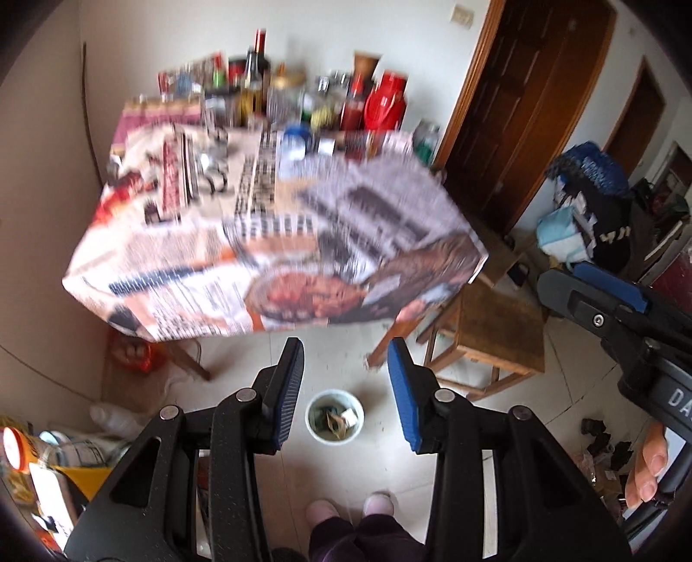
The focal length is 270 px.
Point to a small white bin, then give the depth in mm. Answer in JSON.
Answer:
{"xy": [334, 416], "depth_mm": 801}

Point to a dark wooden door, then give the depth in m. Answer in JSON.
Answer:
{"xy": [532, 100], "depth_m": 1.074}

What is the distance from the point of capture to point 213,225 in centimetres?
38.3

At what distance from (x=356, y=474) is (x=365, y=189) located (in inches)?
36.28

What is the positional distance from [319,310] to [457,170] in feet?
6.40

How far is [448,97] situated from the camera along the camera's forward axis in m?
0.85

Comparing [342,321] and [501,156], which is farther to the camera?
[501,156]

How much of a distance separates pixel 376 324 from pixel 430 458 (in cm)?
63.3

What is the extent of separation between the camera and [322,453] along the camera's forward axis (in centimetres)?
80.3

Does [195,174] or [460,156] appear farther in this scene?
[460,156]

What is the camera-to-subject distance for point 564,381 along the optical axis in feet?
3.48

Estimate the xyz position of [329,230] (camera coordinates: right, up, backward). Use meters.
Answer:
(-0.027, 0.075, -0.411)

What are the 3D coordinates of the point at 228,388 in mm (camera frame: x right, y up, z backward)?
(-452, -421, -881)

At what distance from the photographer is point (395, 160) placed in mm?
595

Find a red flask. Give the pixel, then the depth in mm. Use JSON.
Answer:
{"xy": [384, 106], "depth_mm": 562}

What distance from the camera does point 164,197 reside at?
1.337 feet

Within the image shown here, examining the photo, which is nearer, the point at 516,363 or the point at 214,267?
the point at 214,267

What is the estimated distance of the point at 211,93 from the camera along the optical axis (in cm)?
43.5

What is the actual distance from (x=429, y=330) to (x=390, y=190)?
0.67m

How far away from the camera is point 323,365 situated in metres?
1.00

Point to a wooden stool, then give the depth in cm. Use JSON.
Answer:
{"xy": [497, 333], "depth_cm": 67.9}
